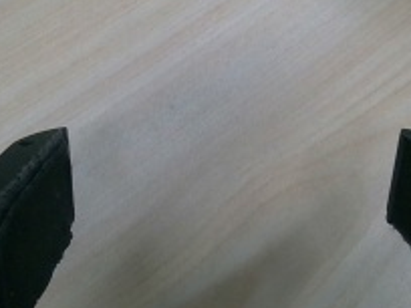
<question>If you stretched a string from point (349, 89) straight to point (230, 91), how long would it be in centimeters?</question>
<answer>4 centimetres</answer>
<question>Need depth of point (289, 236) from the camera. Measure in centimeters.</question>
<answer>13 centimetres</answer>
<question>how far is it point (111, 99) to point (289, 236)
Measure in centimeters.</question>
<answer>7 centimetres</answer>
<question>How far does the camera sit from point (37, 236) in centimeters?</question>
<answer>8 centimetres</answer>
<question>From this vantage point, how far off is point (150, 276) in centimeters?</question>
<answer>13 centimetres</answer>
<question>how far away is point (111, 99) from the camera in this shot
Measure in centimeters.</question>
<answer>14 centimetres</answer>
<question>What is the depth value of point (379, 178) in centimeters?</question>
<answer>13 centimetres</answer>
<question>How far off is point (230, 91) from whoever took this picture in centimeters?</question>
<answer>14 centimetres</answer>
